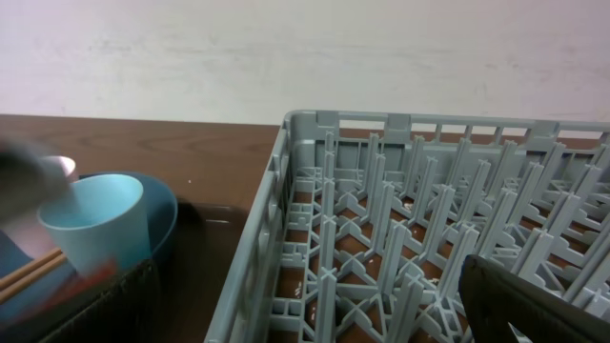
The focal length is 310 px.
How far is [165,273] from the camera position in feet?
0.983

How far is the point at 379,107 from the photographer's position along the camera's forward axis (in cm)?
57.9

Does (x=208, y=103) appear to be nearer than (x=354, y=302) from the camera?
No

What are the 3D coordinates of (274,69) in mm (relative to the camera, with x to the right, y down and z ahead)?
(-49, -183, 561)

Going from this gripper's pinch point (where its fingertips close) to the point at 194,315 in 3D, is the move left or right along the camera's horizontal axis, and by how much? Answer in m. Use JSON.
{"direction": "left", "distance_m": 0.091}

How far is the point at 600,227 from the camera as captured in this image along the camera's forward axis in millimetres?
352

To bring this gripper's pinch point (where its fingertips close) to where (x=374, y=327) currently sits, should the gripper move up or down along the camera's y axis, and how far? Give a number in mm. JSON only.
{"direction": "down", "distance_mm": 91}

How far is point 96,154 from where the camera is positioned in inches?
19.86

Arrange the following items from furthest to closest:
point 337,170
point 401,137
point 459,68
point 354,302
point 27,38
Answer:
point 27,38 > point 459,68 > point 337,170 > point 401,137 > point 354,302

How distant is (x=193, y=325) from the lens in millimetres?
255

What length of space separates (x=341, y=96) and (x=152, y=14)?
1.182 ft

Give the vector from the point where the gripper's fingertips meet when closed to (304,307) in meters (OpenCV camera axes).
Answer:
(0.002, 0.078, 0.160)

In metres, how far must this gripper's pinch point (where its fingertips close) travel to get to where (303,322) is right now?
0.171

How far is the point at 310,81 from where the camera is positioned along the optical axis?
0.566m

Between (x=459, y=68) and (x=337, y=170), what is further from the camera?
(x=459, y=68)

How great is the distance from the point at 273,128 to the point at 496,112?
1.365 feet

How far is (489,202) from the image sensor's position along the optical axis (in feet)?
1.245

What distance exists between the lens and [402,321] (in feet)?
0.667

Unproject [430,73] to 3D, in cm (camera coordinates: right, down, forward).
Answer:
(22.5, -16.9, 54.0)

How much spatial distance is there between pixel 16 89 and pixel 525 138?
2.987 ft

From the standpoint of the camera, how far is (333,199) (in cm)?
35.9

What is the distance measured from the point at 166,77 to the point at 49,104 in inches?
10.76

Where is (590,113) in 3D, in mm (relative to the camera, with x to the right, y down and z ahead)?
(519, -101, 552)

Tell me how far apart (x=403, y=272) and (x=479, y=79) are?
1.380 feet

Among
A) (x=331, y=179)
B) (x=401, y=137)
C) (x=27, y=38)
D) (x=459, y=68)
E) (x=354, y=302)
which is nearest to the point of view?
(x=354, y=302)

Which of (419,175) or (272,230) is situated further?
(419,175)

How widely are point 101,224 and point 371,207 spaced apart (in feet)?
0.877
